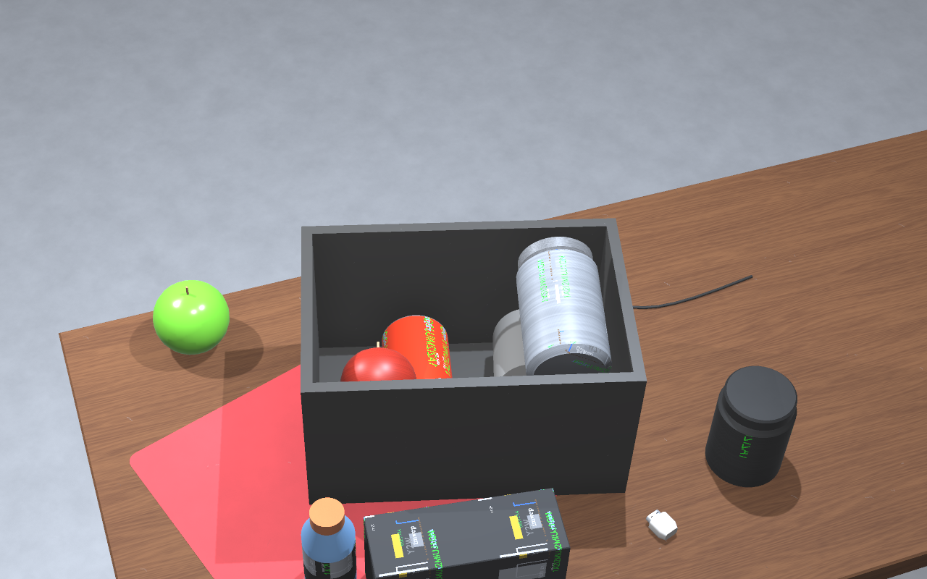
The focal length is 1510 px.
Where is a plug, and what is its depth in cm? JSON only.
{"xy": [662, 525], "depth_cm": 140.0}
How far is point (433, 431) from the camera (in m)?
1.347
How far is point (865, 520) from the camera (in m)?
1.427
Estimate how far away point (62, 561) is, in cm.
215.4
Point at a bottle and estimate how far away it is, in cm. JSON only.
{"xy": [329, 542], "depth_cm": 129.0}
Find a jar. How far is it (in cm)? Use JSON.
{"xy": [751, 426], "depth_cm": 137.8}
